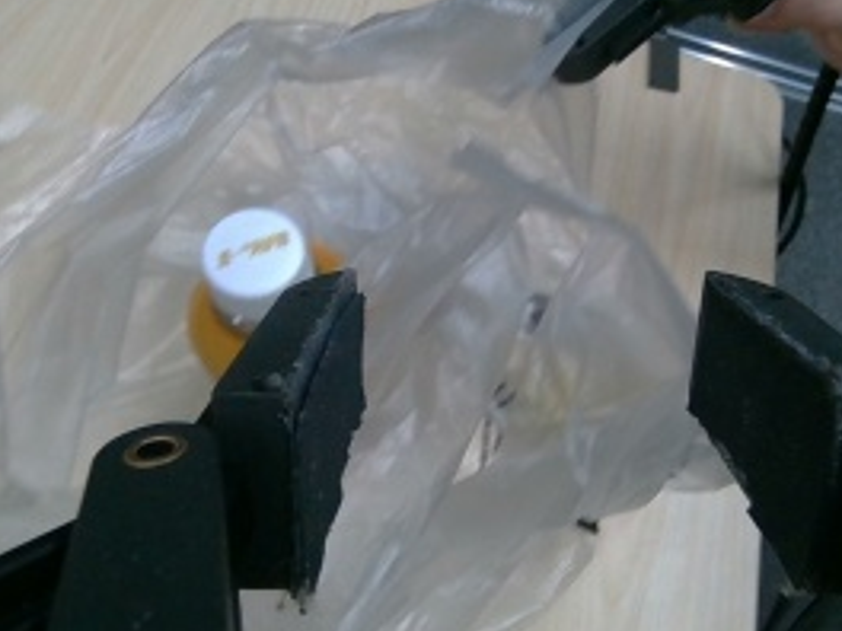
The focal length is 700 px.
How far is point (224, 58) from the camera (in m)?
0.22
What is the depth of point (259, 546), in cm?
7.5
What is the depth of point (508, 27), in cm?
23.4
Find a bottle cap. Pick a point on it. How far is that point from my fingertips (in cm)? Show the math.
Where the fingertips would meet: pixel (528, 326), depth ≈ 11.4 cm
Bottle cap: pixel (256, 250), depth ≈ 20.0 cm
Ahead = object depth − fingertip depth = 20.0 − 11.4 = 8.6 cm
Right of the fingertips ≈ -7.1 cm
Down from the fingertips ≈ -1.6 cm
Total distance = √(ahead² + right² + down²) = √(8.6² + (-7.1)² + (-1.6)²) = 11.3 cm
